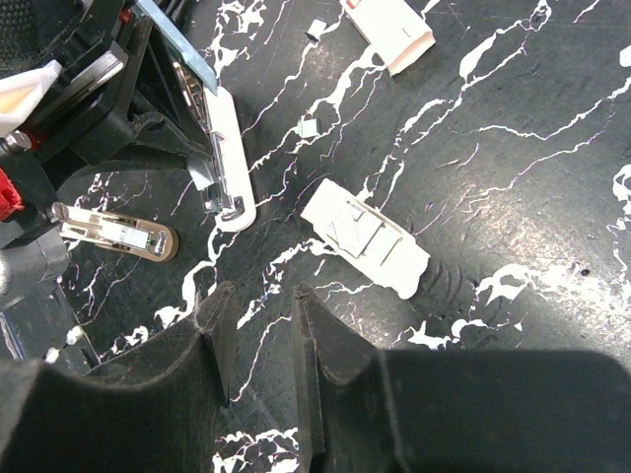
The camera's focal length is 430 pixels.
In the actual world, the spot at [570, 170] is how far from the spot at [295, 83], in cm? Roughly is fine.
17cm

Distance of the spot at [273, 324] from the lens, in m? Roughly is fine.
0.28m

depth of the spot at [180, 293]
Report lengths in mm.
306mm

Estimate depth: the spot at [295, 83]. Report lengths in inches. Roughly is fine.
11in

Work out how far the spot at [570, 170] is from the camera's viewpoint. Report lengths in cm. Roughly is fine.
22cm

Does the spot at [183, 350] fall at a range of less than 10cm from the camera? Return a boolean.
True

